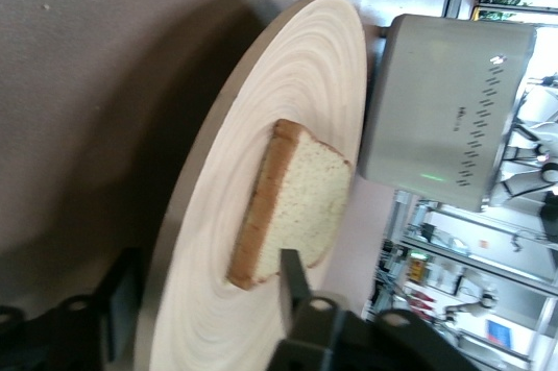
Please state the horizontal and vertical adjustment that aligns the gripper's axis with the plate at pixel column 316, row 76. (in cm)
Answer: Right 6.7 cm, up 9.0 cm.
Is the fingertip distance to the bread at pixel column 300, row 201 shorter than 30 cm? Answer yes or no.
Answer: Yes.
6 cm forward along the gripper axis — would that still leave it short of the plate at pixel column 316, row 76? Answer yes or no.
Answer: Yes.
